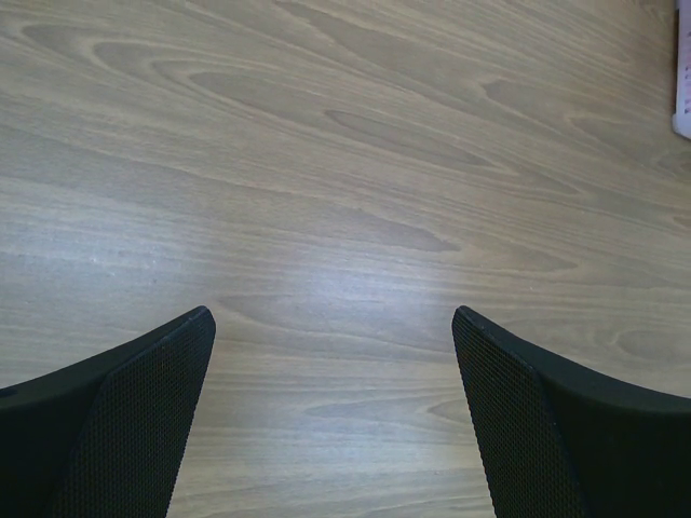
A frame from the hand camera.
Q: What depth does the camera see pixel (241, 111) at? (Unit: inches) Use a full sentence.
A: Seen from the camera, pixel (241, 111) lies at a depth of 11.4 inches.
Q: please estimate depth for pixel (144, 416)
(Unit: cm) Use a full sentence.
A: The estimated depth of pixel (144, 416) from the camera is 10.1 centimeters.
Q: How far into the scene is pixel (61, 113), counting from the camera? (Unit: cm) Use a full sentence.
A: From the viewpoint of this photo, pixel (61, 113) is 24.9 centimeters away.
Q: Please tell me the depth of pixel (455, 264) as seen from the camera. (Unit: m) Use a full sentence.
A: The distance between the lens and pixel (455, 264) is 0.344 meters.
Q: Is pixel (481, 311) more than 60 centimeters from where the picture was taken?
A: No
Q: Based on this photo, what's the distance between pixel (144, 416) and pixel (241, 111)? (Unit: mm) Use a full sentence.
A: Pixel (241, 111) lies at a distance from pixel (144, 416) of about 237 millimeters.
